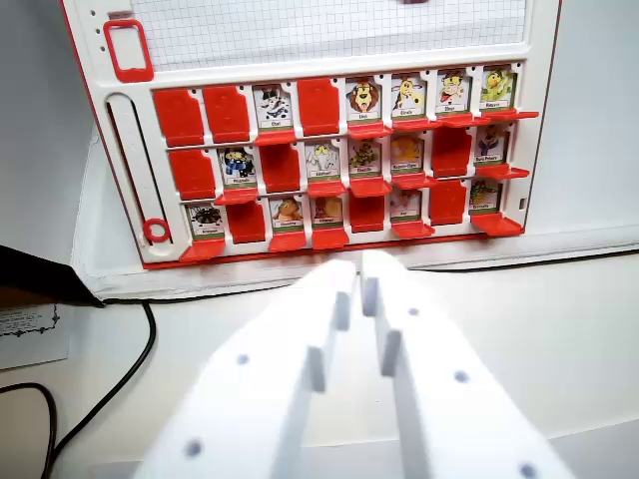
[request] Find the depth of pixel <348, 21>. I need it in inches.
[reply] 8.6 inches from the camera.
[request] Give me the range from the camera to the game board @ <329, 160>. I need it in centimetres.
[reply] I'd estimate 25.7 centimetres.
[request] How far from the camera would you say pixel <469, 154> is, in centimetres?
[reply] Approximately 25.5 centimetres.
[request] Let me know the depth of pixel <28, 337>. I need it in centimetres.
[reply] Roughly 27.3 centimetres from the viewpoint.
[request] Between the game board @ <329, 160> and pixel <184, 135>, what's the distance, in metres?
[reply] Straight line: 0.103 metres.
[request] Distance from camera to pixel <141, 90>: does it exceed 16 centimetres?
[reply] Yep
